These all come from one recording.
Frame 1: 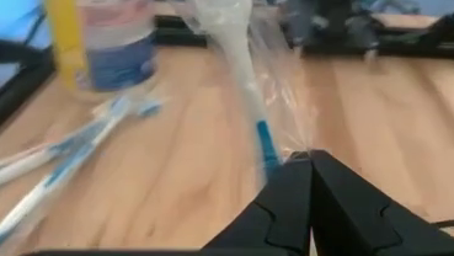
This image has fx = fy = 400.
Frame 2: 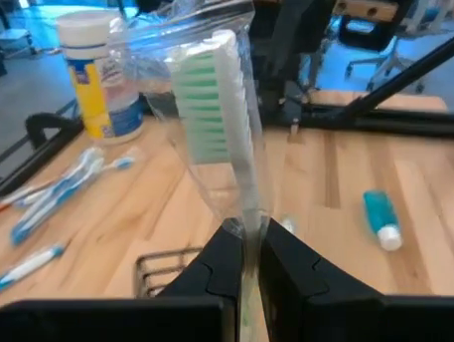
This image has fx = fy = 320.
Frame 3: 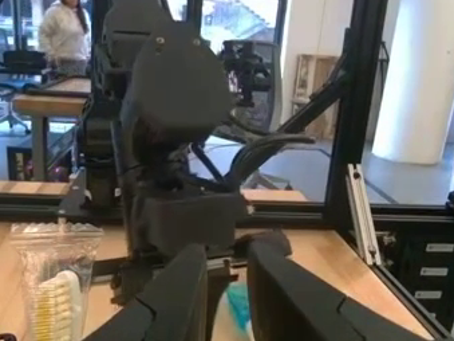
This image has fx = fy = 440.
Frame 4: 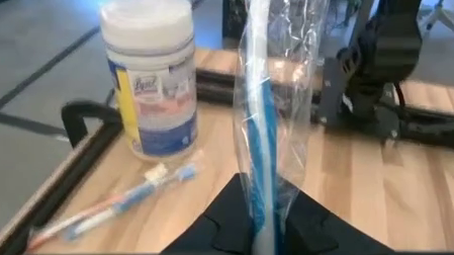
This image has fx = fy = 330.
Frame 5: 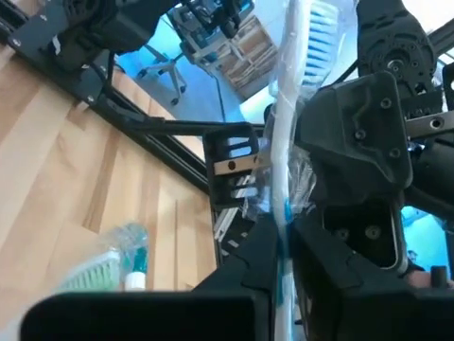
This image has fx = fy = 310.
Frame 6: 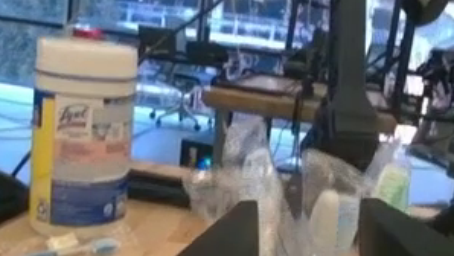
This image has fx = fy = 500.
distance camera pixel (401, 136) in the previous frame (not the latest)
13.8 cm

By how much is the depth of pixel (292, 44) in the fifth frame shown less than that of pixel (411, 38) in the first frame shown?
45.1 cm

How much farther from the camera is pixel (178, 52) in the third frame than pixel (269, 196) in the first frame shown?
19.0 cm

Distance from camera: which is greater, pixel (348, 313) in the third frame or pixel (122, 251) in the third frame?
Pixel (122, 251) in the third frame

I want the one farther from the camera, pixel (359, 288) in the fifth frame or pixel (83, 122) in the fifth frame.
Pixel (83, 122) in the fifth frame

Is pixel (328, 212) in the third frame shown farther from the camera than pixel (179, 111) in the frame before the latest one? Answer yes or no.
No

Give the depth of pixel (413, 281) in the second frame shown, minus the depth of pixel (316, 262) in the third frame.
-22.1 cm

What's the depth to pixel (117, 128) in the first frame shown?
42.5 cm

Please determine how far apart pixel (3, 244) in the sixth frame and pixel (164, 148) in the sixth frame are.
374.0 cm

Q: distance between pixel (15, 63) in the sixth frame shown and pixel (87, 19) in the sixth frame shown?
92.5 cm

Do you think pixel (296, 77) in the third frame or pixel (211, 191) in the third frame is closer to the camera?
Pixel (211, 191) in the third frame

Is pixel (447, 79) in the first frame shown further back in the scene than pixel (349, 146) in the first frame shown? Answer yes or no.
Yes

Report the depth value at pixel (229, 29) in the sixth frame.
481.5 cm

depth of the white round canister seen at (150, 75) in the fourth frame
37.0 cm

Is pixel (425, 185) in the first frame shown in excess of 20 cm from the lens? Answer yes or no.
Yes

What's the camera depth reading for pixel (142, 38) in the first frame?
43.7 cm

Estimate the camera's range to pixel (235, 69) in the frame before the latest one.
505.0 cm

